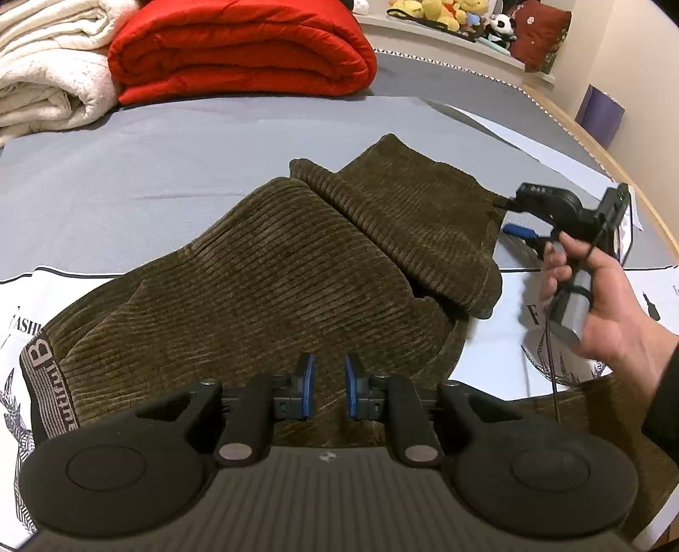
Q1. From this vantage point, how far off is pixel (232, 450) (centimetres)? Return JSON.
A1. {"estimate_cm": 6.0}

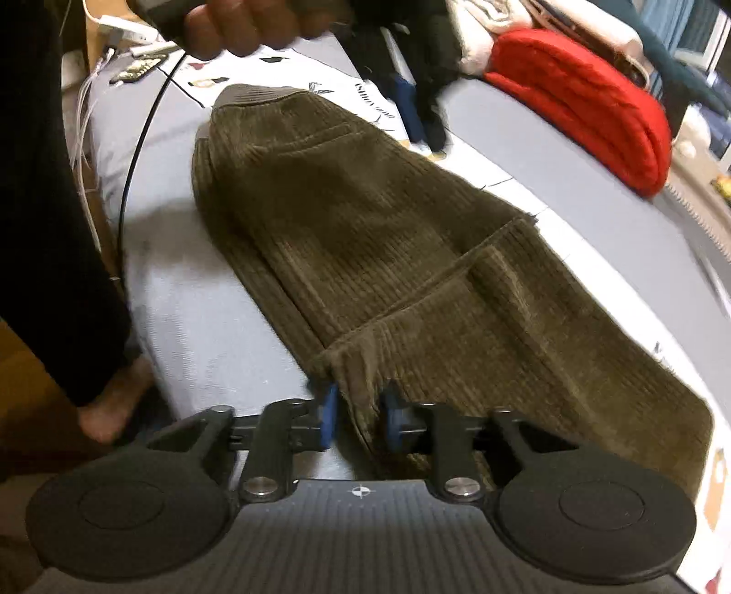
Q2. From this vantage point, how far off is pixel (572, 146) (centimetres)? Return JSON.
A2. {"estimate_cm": 65.2}

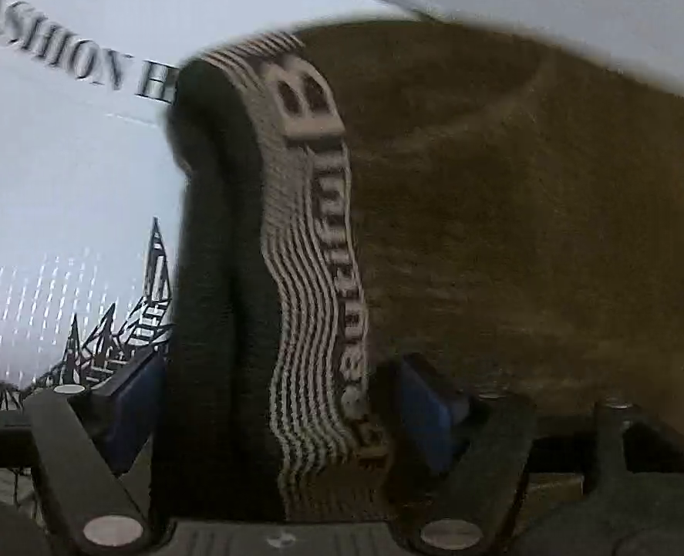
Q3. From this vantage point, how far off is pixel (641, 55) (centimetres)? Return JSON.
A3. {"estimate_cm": 32.4}

